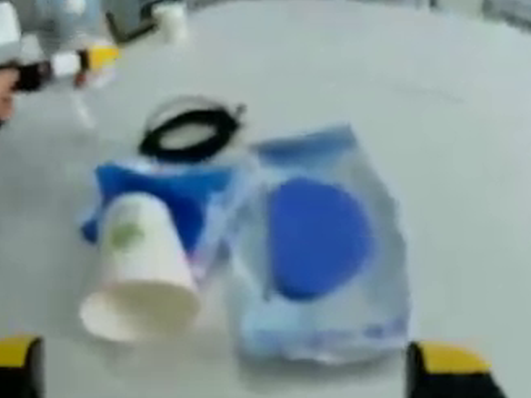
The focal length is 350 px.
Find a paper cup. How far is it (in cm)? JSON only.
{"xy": [143, 299], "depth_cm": 19.5}
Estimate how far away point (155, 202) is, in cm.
23.3
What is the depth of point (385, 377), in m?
0.161
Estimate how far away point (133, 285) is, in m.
0.178
